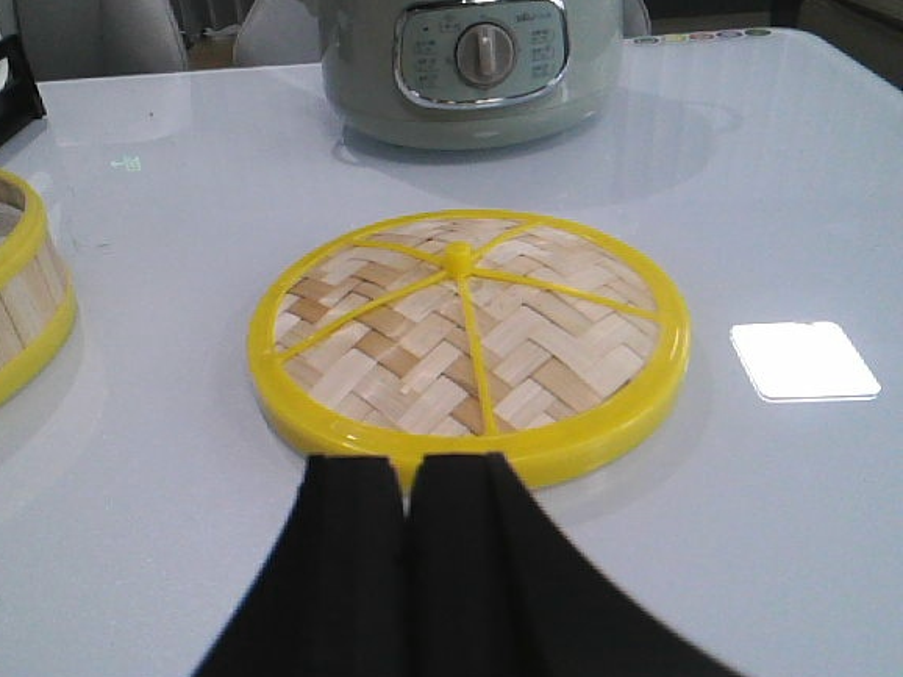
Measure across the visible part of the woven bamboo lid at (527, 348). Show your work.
Physical size ≈ 20.7 cm
Edge pixels: (249, 348), (688, 348)
Apparent size = 688 - 249 = 439 px
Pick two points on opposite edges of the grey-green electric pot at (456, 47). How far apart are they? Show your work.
Physical size ≈ 22.8 cm
Edge pixels: (322, 47), (621, 47)
Apparent size = 621 - 322 = 299 px
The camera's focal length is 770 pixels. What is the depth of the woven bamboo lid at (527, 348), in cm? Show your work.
Distance from the camera = focal length × physical size / apparent size = 770 × 20.7 / 439 = 36.3 cm
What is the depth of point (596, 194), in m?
0.53
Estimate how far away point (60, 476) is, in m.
0.34
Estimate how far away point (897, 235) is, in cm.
45.6
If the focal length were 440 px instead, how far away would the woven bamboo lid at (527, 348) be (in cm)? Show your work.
Distance from the camera = focal length × physical size / apparent size = 440 × 20.7 / 439 = 20.7 cm
